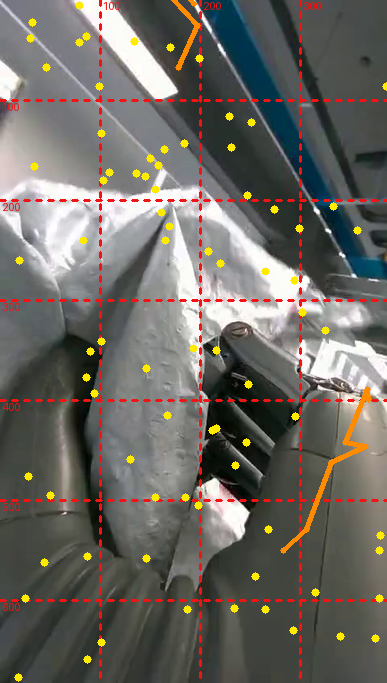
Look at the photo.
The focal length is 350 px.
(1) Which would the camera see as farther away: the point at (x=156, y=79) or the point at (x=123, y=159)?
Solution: the point at (x=123, y=159)
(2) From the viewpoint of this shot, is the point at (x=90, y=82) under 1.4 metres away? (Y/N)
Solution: N
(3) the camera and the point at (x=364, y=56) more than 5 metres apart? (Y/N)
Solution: N
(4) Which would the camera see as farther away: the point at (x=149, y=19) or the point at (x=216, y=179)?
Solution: the point at (x=216, y=179)
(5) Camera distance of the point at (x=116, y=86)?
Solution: approximately 2.32 metres
